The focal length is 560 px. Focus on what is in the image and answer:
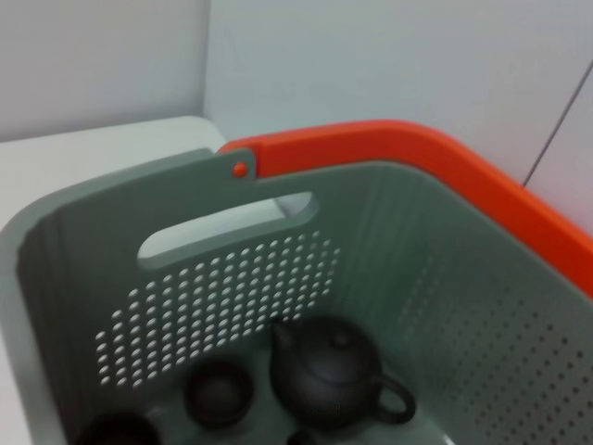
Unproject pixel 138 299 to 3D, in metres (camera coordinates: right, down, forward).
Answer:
(-0.092, 0.042, 0.317)

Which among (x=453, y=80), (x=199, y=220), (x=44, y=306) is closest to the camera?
(x=44, y=306)

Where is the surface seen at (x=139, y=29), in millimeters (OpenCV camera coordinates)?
(-159, -193, 555)

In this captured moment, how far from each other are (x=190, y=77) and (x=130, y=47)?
0.08 m

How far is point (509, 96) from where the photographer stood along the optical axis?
1.057ft

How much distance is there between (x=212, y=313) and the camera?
37.1 centimetres

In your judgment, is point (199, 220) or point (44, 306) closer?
point (44, 306)

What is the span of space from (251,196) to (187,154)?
1.91 inches

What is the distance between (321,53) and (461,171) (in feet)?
0.60

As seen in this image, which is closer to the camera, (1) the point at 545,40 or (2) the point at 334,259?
(1) the point at 545,40

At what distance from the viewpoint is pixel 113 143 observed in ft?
1.94

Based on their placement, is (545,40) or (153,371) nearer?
(545,40)

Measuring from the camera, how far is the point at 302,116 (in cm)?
50.9

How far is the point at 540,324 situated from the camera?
0.32 m

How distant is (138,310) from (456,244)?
196 millimetres

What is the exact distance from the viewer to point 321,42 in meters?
0.46

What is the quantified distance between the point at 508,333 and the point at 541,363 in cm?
2.5

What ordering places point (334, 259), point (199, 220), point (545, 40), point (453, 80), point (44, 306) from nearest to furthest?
point (44, 306)
point (545, 40)
point (453, 80)
point (334, 259)
point (199, 220)

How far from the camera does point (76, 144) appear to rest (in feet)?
1.90

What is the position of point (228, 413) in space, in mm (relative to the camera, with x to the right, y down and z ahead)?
(-48, 122, 369)

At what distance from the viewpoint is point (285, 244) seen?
366 millimetres

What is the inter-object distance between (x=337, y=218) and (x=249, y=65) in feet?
0.81

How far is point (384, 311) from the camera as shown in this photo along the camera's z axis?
439 millimetres
